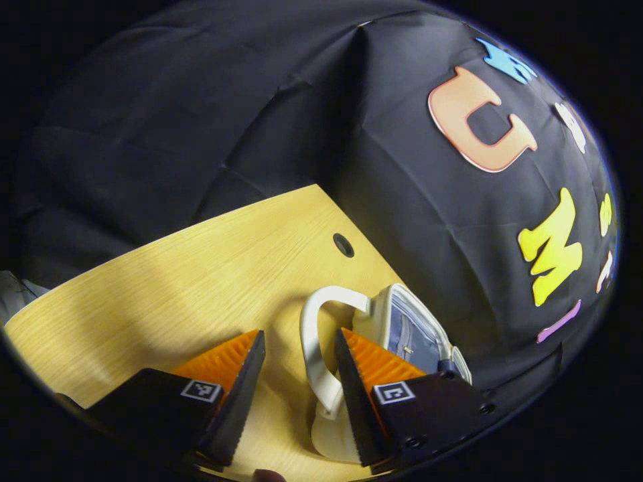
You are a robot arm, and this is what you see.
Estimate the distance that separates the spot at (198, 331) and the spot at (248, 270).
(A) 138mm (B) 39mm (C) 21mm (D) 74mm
D
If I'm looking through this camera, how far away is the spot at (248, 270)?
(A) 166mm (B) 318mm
A
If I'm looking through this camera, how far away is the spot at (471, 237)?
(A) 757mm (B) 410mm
B
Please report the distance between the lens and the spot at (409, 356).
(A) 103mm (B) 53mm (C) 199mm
C
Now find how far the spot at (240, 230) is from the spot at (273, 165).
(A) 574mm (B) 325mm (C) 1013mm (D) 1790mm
B
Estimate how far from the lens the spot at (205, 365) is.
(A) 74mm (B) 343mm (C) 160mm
A
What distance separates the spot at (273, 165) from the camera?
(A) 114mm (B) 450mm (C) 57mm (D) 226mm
B
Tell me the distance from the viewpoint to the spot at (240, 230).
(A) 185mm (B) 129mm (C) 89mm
A
